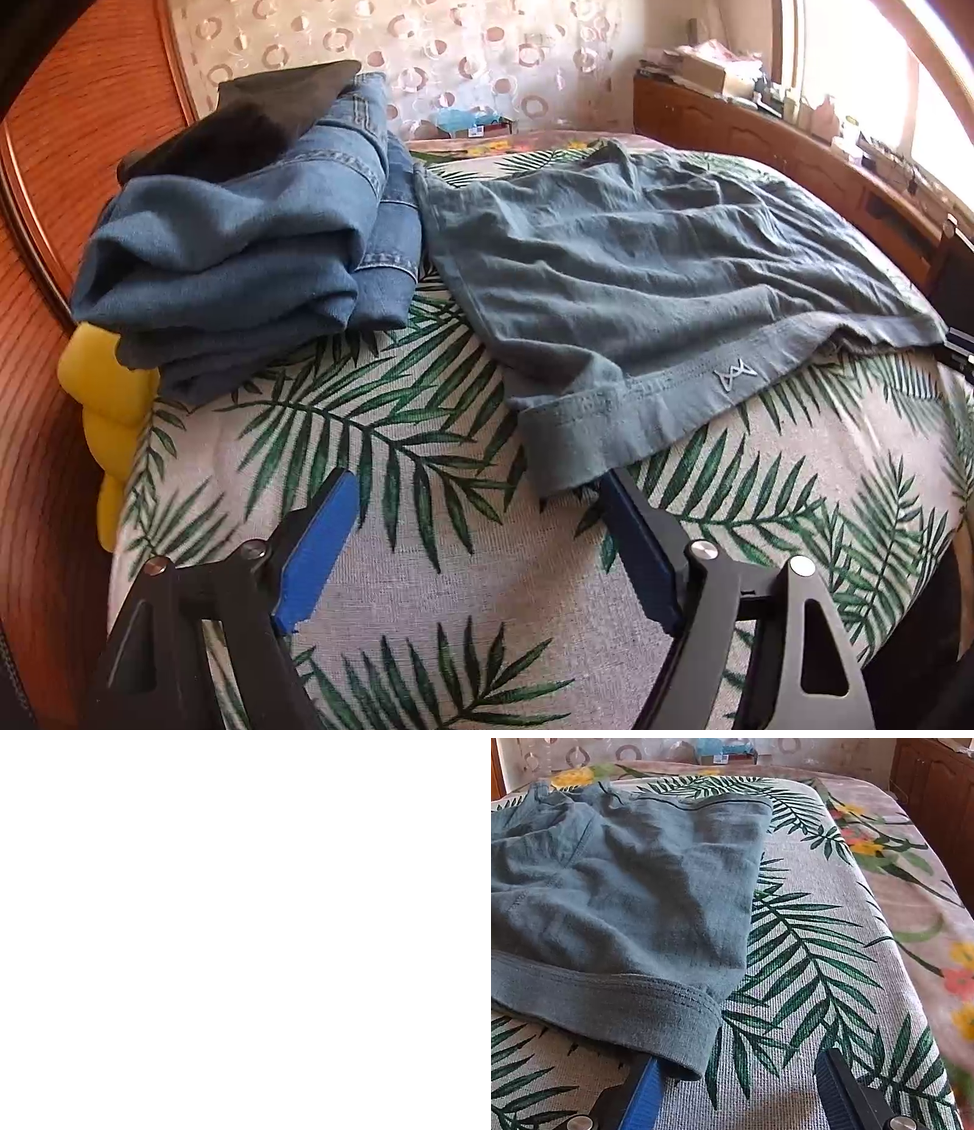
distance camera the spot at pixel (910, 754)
1.67 metres
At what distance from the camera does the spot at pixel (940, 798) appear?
1.44 metres
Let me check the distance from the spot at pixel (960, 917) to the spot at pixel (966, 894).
0.79 metres
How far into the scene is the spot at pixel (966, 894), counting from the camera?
1.30 metres
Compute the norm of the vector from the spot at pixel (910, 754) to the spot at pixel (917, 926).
1.56 metres
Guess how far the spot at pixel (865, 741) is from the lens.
1.82 metres
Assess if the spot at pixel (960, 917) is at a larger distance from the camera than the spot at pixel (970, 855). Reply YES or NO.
NO
